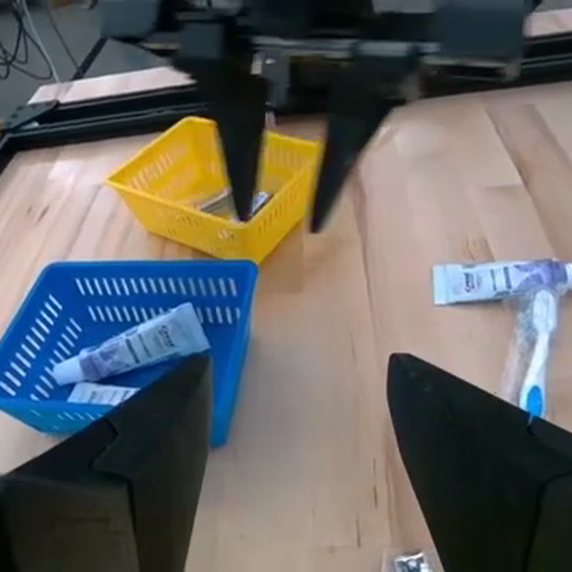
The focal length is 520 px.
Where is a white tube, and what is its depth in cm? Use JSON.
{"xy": [169, 336], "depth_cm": 34.0}
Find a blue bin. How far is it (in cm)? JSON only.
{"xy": [91, 299], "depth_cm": 36.8}
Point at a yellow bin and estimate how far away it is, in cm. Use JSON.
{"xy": [173, 175], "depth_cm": 47.2}
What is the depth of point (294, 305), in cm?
37.1
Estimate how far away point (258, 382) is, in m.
0.33
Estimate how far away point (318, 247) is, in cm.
41.0
